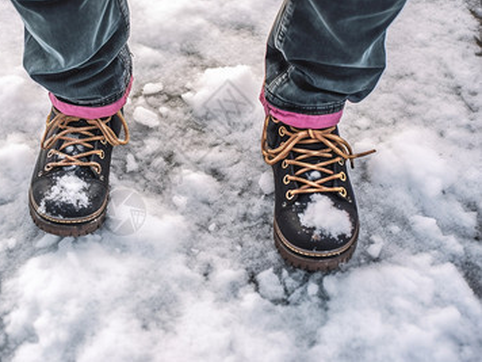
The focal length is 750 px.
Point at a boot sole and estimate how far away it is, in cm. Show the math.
Pixel: (314, 260)
Endpoints: (279, 252), (349, 258)
Apparent size = sqrt((349 - 279)**2 + (258 - 252)**2) = 70 px
Physical size ~ 9.0 cm
Depth = focal length * physical size / apparent size = 750 * 9.0 / 70 = 96.4 cm
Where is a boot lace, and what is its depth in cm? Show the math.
Pixel: (305, 153)
Endpoints: (261, 143), (352, 167)
Apparent size = sqrt((352 - 261)**2 + (167 - 143)**2) = 94 px
Physical size ~ 12.6 cm
Depth = focal length * physical size / apparent size = 750 * 12.6 / 94 = 100.5 cm
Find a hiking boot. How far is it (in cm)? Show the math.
Pixel: (312, 194)
Endpoints: (298, 129), (325, 269)
Apparent size = sqrt((325 - 298)**2 + (269 - 129)**2) = 143 px
Physical size ~ 18.7 cm
Depth = focal length * physical size / apparent size = 750 * 18.7 / 143 = 98.1 cm
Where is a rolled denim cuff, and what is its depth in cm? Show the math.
Pixel: (91, 109)
Endpoints: (57, 109), (126, 101)
Apparent size = sqrt((126 - 57)**2 + (109 - 101)**2) = 69 px
Physical size ~ 9.4 cm
Depth = focal length * physical size / apparent size = 750 * 9.4 / 69 = 102.2 cm
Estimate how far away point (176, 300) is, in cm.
95.4
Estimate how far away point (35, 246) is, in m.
0.991
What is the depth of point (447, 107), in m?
1.131
